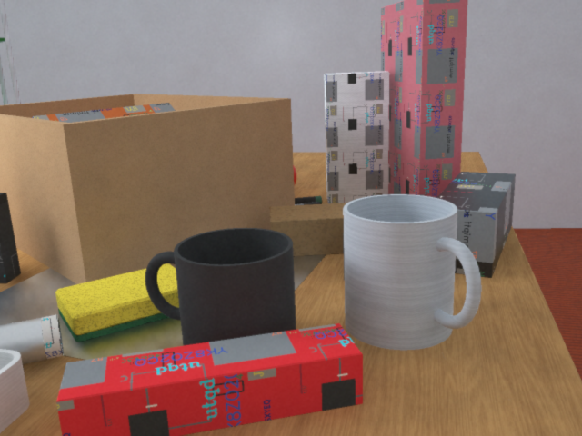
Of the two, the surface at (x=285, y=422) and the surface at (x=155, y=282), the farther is the surface at (x=155, y=282).
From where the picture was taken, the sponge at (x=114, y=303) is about 0.488 meters away.
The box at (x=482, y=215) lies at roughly 0.565 meters from the camera.
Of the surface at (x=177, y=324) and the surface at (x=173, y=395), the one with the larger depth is the surface at (x=177, y=324).
